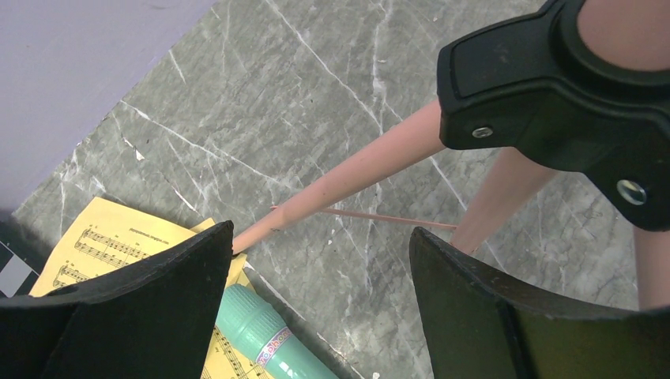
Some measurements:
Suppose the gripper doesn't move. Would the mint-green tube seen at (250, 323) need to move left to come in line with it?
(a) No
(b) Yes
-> (a)
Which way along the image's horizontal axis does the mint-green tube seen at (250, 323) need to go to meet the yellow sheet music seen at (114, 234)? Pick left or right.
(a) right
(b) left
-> (b)
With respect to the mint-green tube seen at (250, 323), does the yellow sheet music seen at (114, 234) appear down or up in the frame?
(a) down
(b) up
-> (b)
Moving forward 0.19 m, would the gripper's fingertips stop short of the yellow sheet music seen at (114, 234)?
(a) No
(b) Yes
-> (a)
